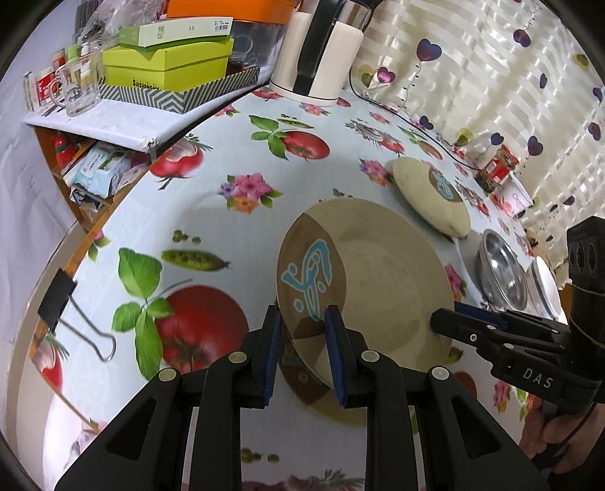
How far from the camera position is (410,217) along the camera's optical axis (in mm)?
264

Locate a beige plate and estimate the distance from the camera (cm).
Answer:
(378, 287), 16.2 cm

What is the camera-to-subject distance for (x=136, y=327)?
0.128m

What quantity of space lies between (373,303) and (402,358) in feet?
0.152

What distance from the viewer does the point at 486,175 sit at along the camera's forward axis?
16.71 inches

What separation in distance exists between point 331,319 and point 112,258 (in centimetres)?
17.3

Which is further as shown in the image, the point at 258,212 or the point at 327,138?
the point at 327,138

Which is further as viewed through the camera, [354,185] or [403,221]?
[354,185]

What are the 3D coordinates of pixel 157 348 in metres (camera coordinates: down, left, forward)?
(0.064, 0.096, 0.126)

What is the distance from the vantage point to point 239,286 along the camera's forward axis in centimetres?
16.6

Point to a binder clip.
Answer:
[61, 298]

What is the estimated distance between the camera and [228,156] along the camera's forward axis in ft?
0.764

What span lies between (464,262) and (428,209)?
8.9 cm

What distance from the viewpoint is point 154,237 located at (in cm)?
16.4

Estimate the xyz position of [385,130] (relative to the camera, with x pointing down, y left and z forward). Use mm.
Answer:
(-252, -172, 404)

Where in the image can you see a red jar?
(499,170)

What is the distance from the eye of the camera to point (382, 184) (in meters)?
0.283

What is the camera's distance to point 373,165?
0.302 m

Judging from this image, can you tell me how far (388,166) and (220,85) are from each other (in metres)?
0.302

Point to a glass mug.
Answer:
[76,91]
